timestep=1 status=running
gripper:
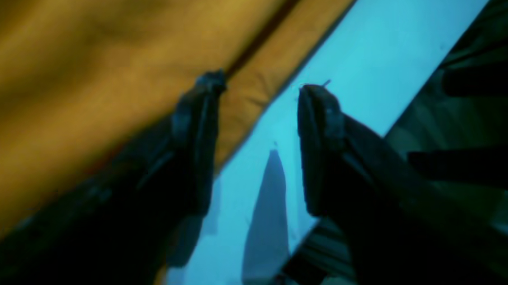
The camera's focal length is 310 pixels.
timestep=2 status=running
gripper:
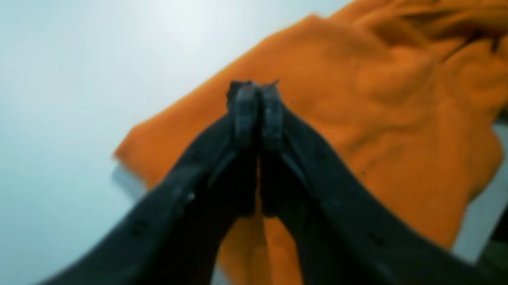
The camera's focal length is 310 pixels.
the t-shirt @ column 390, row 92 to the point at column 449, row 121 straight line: 2 inches
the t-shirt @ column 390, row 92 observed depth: 8 inches
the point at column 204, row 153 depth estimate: 3 inches
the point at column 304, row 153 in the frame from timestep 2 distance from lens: 3 inches
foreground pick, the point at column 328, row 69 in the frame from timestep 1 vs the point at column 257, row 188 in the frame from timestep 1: The point at column 257, row 188 in the frame from timestep 1
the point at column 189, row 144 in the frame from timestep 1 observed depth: 3 inches
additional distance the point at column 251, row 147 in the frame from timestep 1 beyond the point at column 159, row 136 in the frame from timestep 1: 2 inches
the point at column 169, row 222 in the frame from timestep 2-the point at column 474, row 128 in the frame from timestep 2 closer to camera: The point at column 169, row 222 in the frame from timestep 2
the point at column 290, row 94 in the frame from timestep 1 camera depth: 5 inches
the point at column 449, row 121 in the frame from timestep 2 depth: 8 inches
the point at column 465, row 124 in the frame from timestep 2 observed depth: 8 inches
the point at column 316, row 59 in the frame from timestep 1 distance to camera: 6 inches
